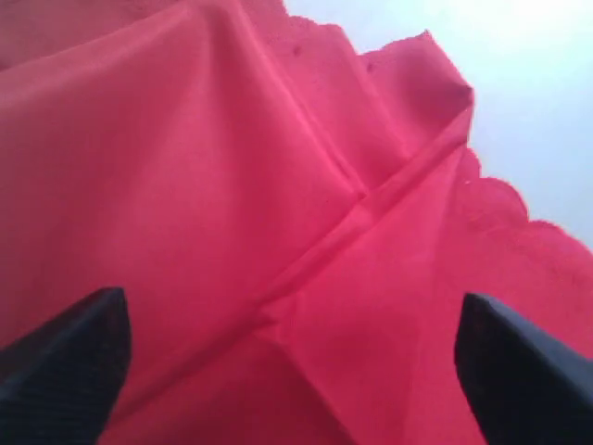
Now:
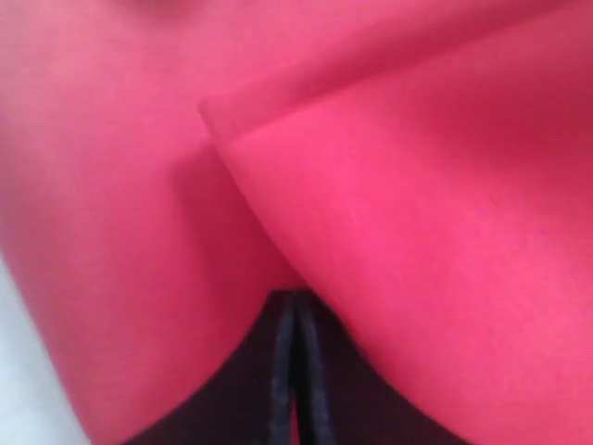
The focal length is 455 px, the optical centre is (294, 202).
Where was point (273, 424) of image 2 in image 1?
on the gripper
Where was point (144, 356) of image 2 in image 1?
out of view
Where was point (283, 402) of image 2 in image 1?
on the gripper
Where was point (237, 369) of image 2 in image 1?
on the gripper
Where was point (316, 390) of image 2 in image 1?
on the gripper
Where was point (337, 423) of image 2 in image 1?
on the gripper
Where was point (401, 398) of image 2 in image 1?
on the gripper
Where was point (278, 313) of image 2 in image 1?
on the gripper
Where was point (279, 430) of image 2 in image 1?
on the gripper
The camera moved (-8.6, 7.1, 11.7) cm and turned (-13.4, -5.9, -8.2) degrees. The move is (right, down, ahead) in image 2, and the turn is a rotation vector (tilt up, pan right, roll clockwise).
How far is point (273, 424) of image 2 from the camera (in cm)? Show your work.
Same point in image 1: it moves with the camera, so can't triangulate
Depth by eye ≈ 6.2 cm
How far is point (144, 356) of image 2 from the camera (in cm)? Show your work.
Same point in image 1: out of view, so can't triangulate
Depth by eye ≈ 12.3 cm
